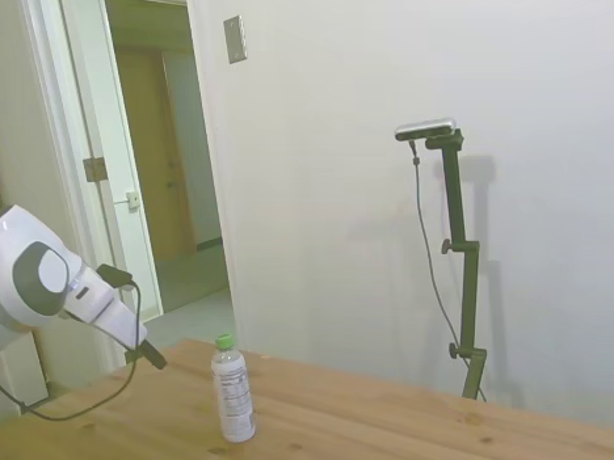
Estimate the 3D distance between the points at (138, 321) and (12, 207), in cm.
23.0
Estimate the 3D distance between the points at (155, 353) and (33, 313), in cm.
25.2
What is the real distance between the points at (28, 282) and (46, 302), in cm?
3.3
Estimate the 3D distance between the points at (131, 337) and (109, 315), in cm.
4.8
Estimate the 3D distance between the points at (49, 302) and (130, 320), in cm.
13.4
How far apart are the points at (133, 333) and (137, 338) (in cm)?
1.1
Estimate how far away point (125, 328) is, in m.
0.76
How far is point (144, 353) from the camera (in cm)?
83.6
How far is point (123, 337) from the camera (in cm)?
75.6
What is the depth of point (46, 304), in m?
0.65
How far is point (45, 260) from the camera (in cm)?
66.9
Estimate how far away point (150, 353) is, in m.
0.84
